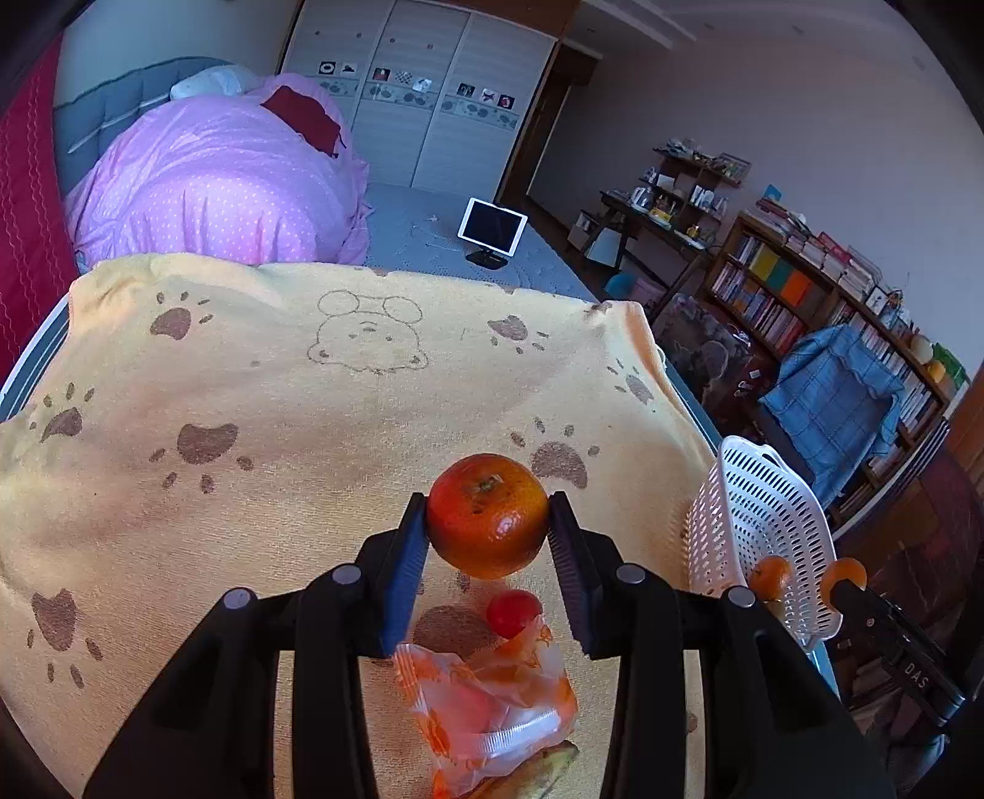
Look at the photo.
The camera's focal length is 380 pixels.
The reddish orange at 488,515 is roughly 4 centimetres across.
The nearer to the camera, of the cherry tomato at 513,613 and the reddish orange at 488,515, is the reddish orange.
